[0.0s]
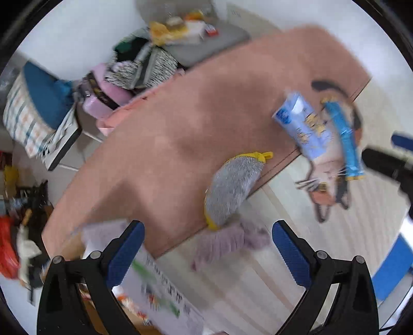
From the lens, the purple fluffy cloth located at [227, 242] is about 0.256 m away.
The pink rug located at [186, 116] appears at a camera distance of 0.279 m.
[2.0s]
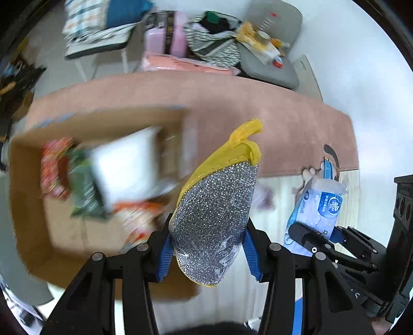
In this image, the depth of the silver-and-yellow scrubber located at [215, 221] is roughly 0.093 m.
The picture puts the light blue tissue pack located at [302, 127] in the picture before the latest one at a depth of 0.230 m.
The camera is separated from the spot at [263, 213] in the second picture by 0.342 m.
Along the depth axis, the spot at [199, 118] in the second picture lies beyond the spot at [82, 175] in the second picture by 0.097 m.
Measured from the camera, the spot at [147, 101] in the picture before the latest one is 0.291 m away.
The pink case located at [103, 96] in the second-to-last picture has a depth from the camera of 0.596 m.
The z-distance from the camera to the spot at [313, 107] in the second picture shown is 0.409 m.
